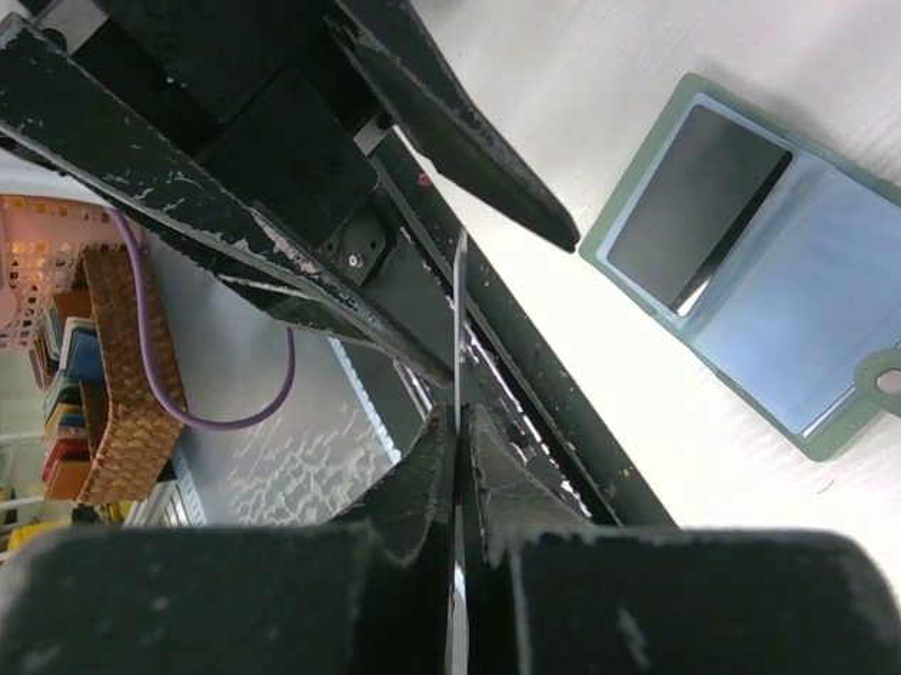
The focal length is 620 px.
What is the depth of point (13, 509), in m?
3.81
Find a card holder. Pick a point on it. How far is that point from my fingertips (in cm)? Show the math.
Where the fingertips would meet: at (457, 415), depth ≈ 15.0 cm
Card holder: at (857, 282), depth ≈ 24.4 cm
Ahead = object depth - fingertip depth = 24.4 - 15.0 = 9.4 cm
Right of the fingertips ≈ 15.8 cm
Down from the fingertips ≈ -4.2 cm
Total distance = √(ahead² + right² + down²) = √(9.4² + 15.8² + (-4.2)²) = 18.9 cm
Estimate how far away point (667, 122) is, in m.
0.30
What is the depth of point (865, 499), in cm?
25.3
